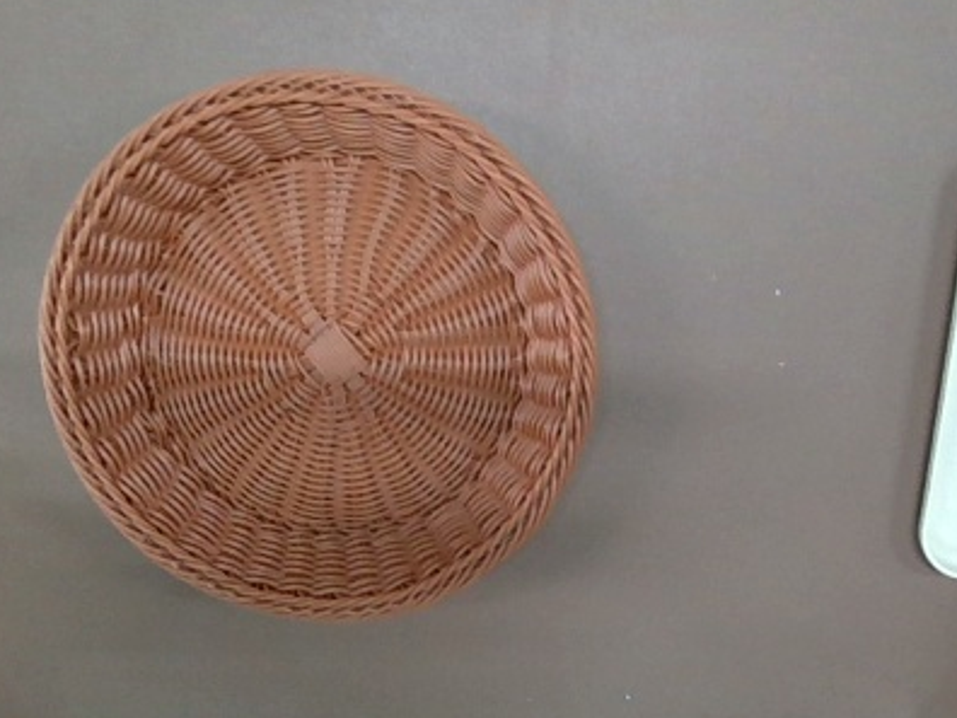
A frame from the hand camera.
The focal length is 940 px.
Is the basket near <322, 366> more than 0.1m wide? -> Yes.
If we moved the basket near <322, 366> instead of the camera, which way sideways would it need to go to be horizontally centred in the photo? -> right
